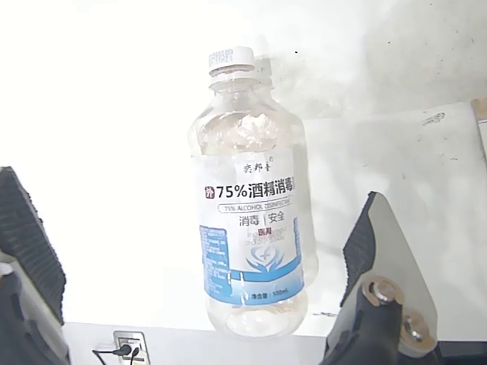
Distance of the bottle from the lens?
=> The distance from the camera to the bottle comes out to 19.1 cm.
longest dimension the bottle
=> Measured end to end, the bottle is approximately 17.3 cm.
